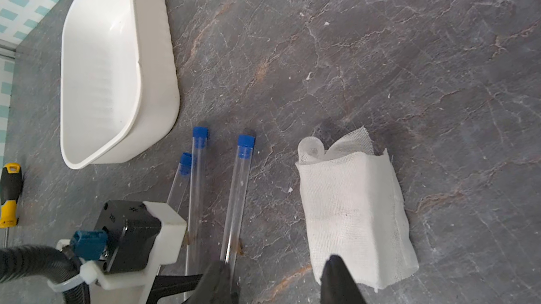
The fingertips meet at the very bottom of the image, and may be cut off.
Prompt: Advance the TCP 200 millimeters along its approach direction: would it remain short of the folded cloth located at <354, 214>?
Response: No.

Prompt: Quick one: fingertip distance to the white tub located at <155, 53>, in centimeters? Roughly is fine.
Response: roughly 32 centimeters

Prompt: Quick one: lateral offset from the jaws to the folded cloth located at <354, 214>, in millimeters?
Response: 52 millimeters to the right.

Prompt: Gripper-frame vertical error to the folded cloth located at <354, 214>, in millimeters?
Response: 61 millimeters down.

